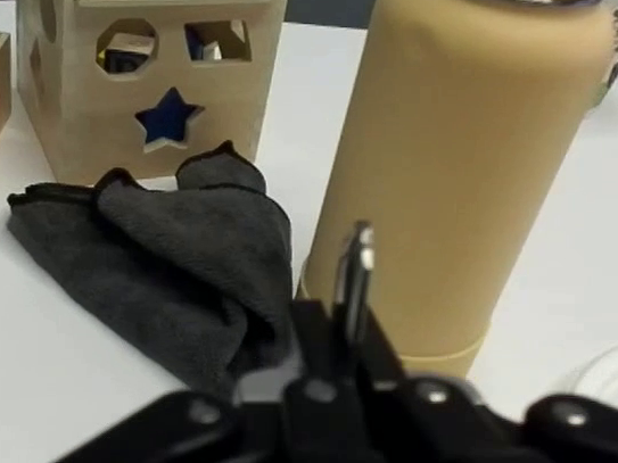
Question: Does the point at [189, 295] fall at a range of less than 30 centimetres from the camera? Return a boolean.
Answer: false

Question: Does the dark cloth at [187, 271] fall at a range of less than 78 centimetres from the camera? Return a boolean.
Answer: true

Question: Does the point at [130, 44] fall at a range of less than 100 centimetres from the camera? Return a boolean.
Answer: true

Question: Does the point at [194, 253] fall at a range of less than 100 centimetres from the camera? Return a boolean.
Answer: true

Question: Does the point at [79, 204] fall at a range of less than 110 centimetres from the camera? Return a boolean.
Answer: true

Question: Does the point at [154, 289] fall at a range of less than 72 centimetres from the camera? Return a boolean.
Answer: true

